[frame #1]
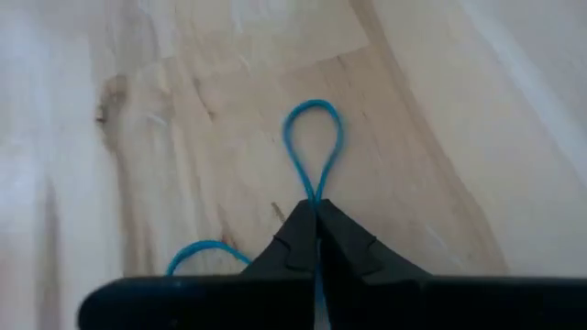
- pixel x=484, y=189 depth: 4 inches
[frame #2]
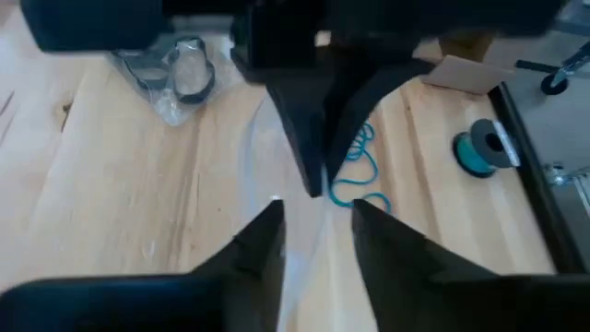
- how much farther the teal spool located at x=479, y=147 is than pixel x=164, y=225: 3 inches
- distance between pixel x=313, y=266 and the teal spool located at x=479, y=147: 10 inches
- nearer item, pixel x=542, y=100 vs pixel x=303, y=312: pixel x=303, y=312
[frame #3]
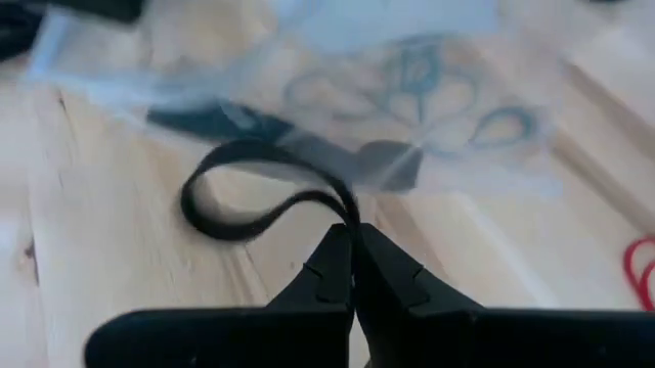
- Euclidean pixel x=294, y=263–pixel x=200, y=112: 6 inches
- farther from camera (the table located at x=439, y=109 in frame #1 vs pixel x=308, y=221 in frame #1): the table located at x=439, y=109 in frame #1
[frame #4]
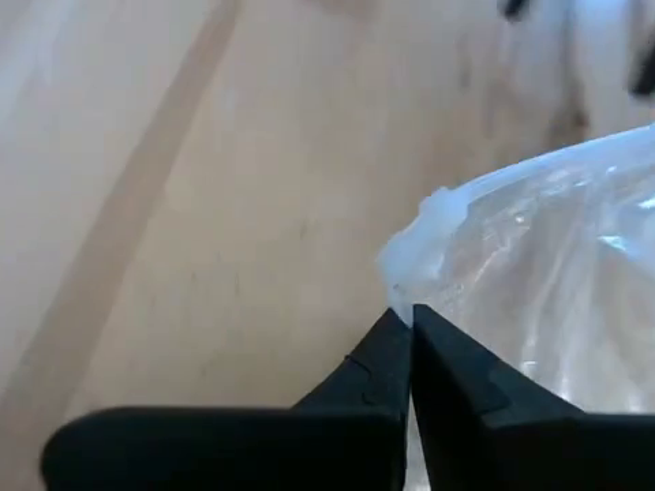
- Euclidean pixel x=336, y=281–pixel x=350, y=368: 2 inches
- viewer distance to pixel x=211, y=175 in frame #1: 5 inches
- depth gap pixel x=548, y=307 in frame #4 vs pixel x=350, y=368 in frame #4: 2 inches
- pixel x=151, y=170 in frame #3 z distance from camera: 10 inches
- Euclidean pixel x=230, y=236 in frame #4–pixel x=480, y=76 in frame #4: 4 inches
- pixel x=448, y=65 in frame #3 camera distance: 10 inches
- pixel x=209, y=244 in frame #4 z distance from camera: 5 inches
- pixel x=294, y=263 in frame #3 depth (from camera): 8 inches
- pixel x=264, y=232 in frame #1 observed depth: 4 inches
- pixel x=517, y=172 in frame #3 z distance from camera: 8 inches
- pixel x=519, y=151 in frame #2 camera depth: 15 inches
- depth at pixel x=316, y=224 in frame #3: 8 inches
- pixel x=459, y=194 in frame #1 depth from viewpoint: 4 inches
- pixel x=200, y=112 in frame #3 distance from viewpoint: 10 inches
